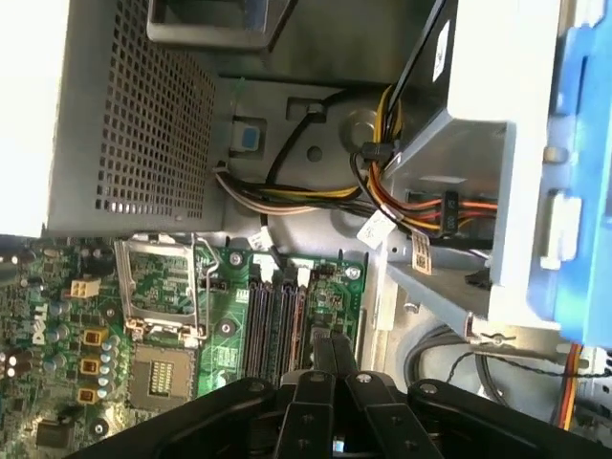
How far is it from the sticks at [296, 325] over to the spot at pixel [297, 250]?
0.047 m.
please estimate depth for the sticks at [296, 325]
0.224 m.
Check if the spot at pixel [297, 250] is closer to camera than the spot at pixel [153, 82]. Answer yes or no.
No.
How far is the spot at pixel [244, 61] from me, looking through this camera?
0.219 m.
